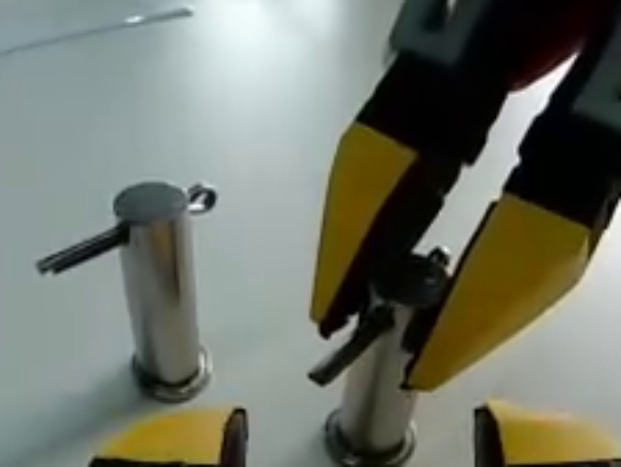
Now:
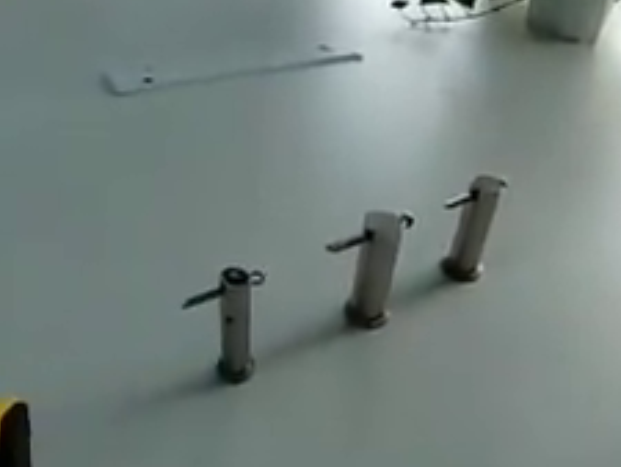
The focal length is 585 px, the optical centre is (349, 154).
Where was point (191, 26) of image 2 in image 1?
out of view
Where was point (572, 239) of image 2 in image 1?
hidden
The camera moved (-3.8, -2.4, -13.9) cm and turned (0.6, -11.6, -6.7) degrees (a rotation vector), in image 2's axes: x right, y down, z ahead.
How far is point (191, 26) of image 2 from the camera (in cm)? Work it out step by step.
Match in image 1: out of view, so can't triangulate
Depth ≈ 71.1 cm
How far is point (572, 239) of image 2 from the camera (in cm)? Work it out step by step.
Match in image 1: hidden, so can't triangulate
Depth ≈ 40.6 cm
